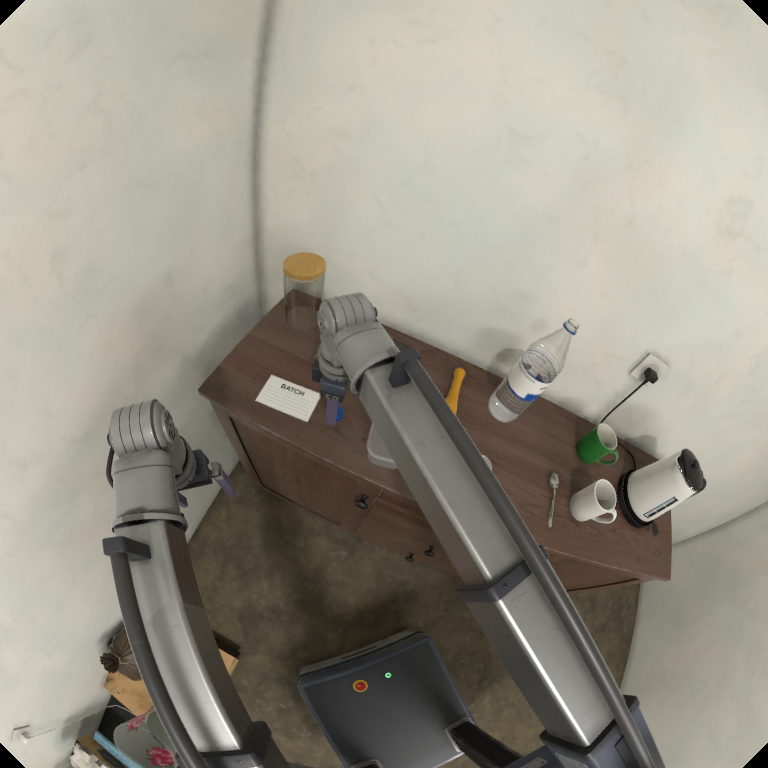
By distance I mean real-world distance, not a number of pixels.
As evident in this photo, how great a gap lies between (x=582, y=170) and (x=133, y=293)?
34.43 inches

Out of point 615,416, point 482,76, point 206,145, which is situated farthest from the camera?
point 615,416

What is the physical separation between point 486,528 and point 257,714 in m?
1.367

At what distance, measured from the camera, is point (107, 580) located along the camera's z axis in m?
0.557

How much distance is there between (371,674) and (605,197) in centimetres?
138.4

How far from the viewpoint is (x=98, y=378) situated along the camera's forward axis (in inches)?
17.77

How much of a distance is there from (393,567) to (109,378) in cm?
120.9

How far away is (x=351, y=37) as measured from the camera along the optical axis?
33.2 cm

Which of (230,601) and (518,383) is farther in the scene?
(230,601)

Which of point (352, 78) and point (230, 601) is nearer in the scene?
point (352, 78)

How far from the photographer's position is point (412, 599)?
1.105 metres

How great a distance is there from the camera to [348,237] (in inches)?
27.49

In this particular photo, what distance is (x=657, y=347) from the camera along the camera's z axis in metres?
0.557

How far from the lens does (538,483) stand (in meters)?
0.662

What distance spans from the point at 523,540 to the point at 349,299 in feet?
1.066

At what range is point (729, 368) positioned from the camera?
46.6 cm

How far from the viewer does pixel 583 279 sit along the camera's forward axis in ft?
1.795

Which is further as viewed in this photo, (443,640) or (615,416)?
(443,640)

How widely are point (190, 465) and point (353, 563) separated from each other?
3.476 feet

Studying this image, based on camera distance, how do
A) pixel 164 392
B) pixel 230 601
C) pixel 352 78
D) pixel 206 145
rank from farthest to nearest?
pixel 230 601 > pixel 164 392 > pixel 206 145 > pixel 352 78

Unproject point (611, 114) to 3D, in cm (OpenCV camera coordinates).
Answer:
(38.2, -45.3, 29.2)

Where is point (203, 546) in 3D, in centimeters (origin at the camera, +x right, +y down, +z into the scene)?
(-75.3, 67.8, 105.2)

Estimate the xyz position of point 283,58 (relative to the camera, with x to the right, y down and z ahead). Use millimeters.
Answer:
(-210, -680, 384)
